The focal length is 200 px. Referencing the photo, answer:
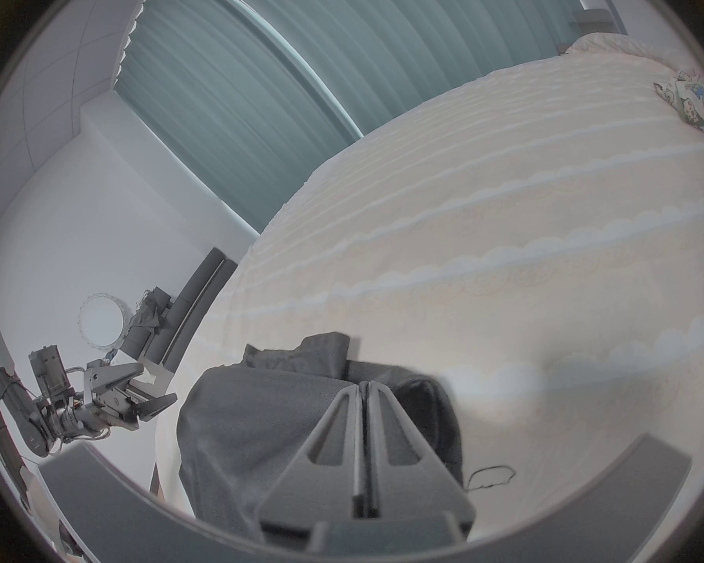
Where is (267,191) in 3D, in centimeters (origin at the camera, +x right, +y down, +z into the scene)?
(-78.7, -83.7, 172.4)

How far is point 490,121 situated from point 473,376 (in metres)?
0.379

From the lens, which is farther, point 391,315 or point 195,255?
point 195,255

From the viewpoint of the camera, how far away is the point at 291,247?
0.394m

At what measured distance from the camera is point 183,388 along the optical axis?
0.345 meters

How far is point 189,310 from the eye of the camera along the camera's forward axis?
1.497 meters

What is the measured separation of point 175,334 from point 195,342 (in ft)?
4.494

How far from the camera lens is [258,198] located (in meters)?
1.807

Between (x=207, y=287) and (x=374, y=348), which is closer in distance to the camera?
(x=374, y=348)

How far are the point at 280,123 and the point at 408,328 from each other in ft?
5.588

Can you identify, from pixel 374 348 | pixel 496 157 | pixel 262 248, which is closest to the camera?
pixel 374 348

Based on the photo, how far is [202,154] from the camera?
1.468 m

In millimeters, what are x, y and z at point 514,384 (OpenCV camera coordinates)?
(74, 47, 70)

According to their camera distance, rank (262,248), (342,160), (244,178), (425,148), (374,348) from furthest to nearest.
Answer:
1. (244,178)
2. (342,160)
3. (262,248)
4. (425,148)
5. (374,348)

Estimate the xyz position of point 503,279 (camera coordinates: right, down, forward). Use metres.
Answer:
(0.091, -0.001, 0.104)

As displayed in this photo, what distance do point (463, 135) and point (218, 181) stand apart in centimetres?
223.1

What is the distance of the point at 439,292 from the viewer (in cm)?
12.8

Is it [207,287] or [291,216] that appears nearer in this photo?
[291,216]

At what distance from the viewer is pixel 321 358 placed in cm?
13.0

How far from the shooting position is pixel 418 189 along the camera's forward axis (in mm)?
230

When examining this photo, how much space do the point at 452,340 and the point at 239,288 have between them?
1.633ft

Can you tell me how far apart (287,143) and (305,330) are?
5.400ft

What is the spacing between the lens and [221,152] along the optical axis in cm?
143.5
